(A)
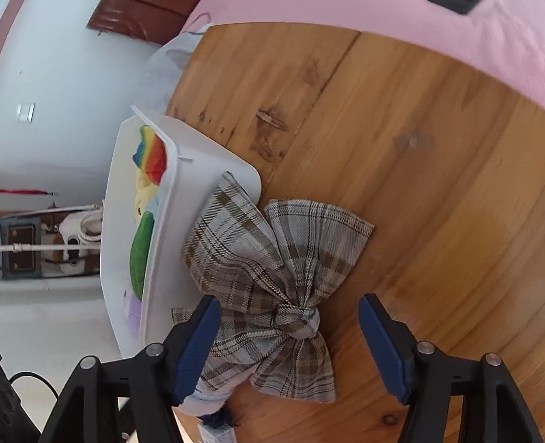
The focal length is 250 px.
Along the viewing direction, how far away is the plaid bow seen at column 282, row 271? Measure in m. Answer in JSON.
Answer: {"value_m": 0.140}
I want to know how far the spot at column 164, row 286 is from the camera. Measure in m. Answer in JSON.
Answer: {"value_m": 0.160}
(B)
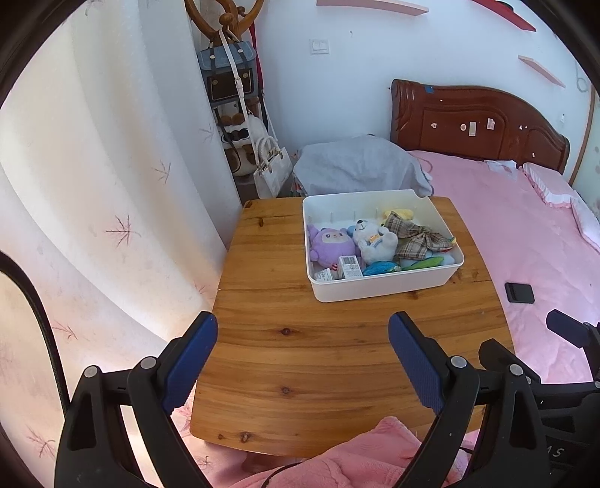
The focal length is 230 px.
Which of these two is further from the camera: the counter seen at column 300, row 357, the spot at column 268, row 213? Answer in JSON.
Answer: {"value": "spot at column 268, row 213"}
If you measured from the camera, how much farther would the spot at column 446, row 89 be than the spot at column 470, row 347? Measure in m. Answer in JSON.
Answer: {"value_m": 0.354}
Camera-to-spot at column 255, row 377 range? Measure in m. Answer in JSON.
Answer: {"value_m": 0.357}
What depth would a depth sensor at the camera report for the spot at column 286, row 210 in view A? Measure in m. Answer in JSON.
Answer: {"value_m": 0.149}
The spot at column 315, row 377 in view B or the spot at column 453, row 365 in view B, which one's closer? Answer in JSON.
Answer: {"value": "spot at column 453, row 365 in view B"}
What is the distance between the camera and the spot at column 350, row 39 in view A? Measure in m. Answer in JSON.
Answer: {"value_m": 0.149}
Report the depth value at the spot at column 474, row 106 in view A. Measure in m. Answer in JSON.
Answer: {"value_m": 0.096}
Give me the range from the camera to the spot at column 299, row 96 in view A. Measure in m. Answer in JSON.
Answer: {"value_m": 0.182}
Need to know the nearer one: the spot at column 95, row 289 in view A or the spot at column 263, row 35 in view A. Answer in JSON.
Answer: {"value": "spot at column 263, row 35 in view A"}
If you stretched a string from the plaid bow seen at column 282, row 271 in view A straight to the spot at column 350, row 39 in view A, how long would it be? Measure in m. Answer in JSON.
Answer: {"value_m": 0.175}
